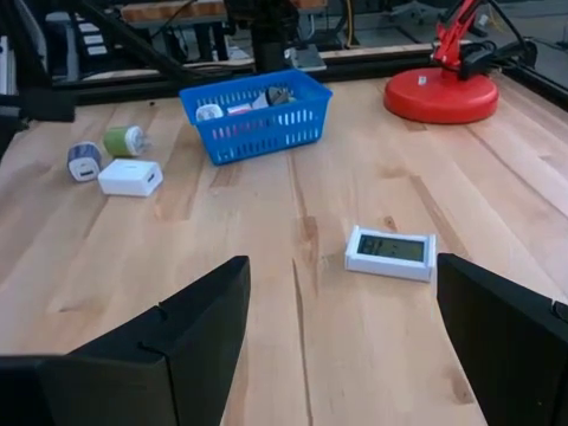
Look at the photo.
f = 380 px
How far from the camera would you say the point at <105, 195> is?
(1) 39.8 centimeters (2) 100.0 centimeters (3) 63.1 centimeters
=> (1)
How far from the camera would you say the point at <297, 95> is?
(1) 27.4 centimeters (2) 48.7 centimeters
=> (2)
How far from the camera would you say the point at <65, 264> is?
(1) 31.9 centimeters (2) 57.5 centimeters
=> (1)
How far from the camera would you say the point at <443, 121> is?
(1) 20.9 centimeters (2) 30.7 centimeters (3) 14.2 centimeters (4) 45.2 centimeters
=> (4)
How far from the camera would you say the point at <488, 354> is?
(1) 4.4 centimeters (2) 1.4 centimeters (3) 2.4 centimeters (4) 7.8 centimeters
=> (4)
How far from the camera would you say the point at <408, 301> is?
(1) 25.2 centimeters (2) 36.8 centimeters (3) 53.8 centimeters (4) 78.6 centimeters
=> (1)
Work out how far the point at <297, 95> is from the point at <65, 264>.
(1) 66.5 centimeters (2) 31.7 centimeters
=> (2)
